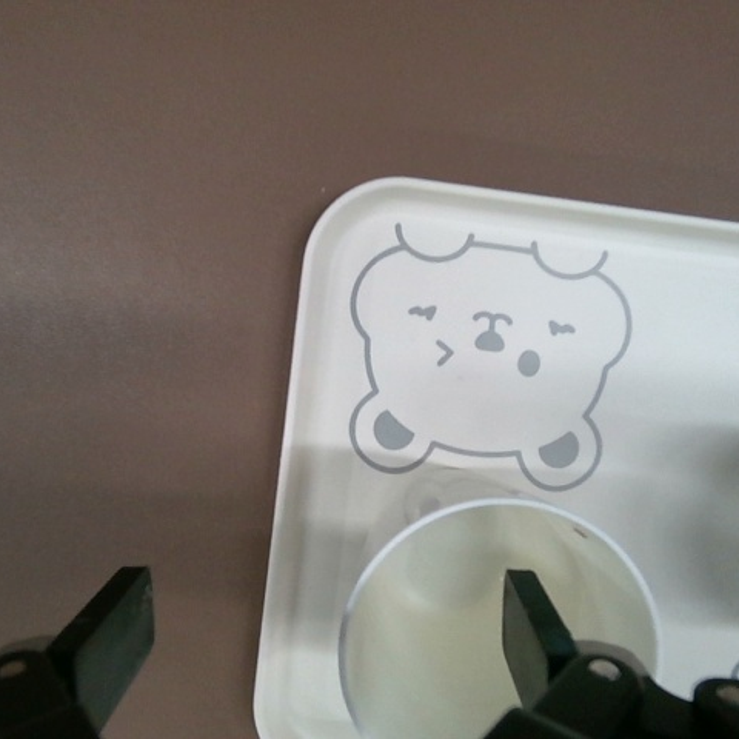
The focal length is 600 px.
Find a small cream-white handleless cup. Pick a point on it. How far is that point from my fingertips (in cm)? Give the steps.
Where the fingertips would meet: pixel (327, 601), depth ≈ 16.4 cm
Small cream-white handleless cup: pixel (422, 618), depth ≈ 21.1 cm
Ahead = object depth − fingertip depth = 21.1 − 16.4 = 4.7 cm
Right of the fingertips ≈ 3.1 cm
Down from the fingertips ≈ 2.4 cm
Straight-line distance = √(ahead² + right² + down²) = √(4.7² + 3.1² + 2.4²) = 6.1 cm
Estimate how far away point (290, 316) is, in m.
0.219
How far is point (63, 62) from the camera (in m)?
0.213
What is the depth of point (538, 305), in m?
0.218
